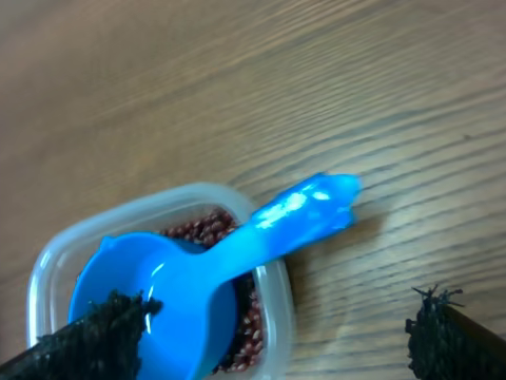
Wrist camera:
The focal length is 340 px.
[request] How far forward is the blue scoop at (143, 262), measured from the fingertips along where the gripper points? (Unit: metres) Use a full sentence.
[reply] Projected onto the approach axis, the distance from the fingertips to the blue scoop at (143, 262) comes to 0.082m.
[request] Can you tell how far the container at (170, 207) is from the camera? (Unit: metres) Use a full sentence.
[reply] The camera is separated from the container at (170, 207) by 0.190m.
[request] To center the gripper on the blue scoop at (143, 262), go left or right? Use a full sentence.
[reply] With the gripper as reference, the blue scoop at (143, 262) sits to the left.
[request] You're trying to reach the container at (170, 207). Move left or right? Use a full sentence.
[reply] Relative to the gripper, the container at (170, 207) is on the left.
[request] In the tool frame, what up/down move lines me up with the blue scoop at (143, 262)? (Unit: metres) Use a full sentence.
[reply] The TCP, moving up or down in the end effector's frame to center on the blue scoop at (143, 262), needs to go 0.044m down.
